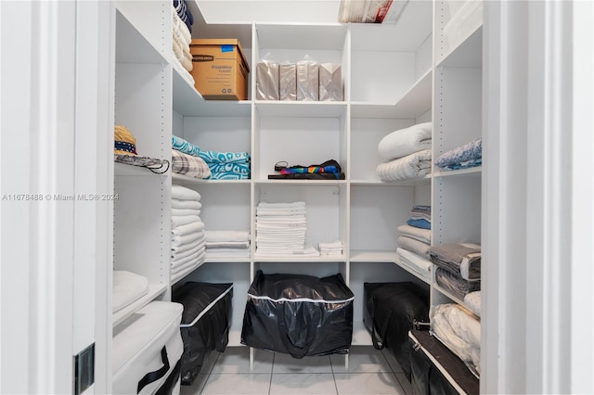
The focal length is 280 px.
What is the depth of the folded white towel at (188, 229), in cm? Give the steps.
Opposite edges: (172, 233), (204, 224)
True span ≈ 17.0 cm
Span in pixels = √((204 − 172)² + (233 − 224)²) = 33 px
Depth = focal length × true span ÷ span in pixels = 280 × 17.0 ÷ 33 = 144.2 cm
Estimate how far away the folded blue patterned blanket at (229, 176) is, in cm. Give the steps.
Opposite edges: (210, 176), (249, 176)
True span ≈ 26.7 cm
Span in pixels = 249 − 210 = 39 px
Depth = focal length × true span ÷ span in pixels = 280 × 26.7 ÷ 39 = 191.7 cm
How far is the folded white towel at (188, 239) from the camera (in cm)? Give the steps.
Opposite edges: (171, 242), (204, 234)
True span ≈ 17.0 cm
Span in pixels = √((204 − 171)² + (242 − 234)²) = 34 px
Depth = focal length × true span ÷ span in pixels = 280 × 17.0 ÷ 34 = 140.0 cm
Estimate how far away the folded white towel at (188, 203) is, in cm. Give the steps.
Opposite edges: (171, 203), (201, 205)
True span ≈ 16.1 cm
Span in pixels = √((201 − 171)² + (205 − 203)²) = 30 px
Depth = focal length × true span ÷ span in pixels = 280 × 16.1 ÷ 30 = 150.3 cm
